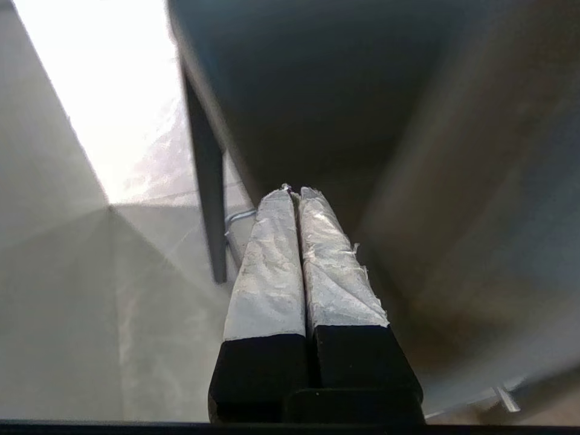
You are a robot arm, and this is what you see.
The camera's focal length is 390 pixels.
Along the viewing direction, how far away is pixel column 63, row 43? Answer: It's roughly 136.6 cm from the lens.
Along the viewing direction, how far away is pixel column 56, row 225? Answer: It's roughly 50.3 cm from the lens.
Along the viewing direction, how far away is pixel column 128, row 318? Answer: It's roughly 76.4 cm from the lens.
